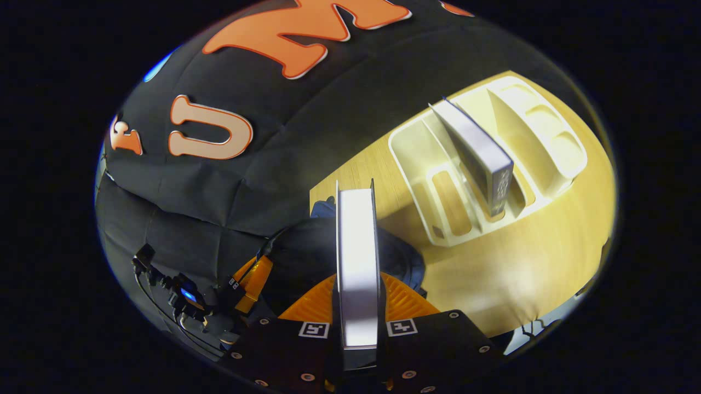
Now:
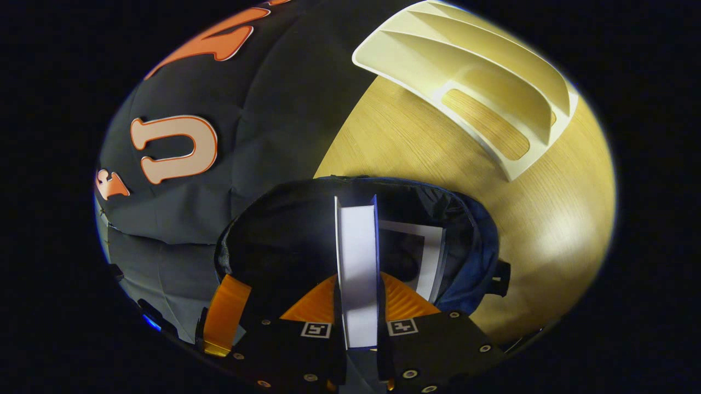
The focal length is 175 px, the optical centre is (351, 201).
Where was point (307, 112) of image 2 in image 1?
[330, 142]
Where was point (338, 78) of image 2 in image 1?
[366, 124]
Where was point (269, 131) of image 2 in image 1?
[295, 148]
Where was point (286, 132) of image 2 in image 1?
[307, 152]
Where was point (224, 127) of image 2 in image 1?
[261, 133]
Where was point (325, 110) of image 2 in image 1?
[344, 144]
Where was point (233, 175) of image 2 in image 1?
[249, 170]
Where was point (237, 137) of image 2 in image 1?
[269, 144]
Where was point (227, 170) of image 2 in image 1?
[245, 164]
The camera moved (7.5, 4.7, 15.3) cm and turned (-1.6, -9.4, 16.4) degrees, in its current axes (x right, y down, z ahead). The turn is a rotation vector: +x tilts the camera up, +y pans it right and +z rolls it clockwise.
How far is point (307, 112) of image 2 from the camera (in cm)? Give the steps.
Same point in image 1: (330, 142)
Lens distortion: too large to triangulate
Estimated depth ≈ 39.9 cm
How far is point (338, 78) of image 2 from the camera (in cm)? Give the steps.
Same point in image 1: (366, 124)
Lens distortion: too large to triangulate
Estimated depth ≈ 33.8 cm
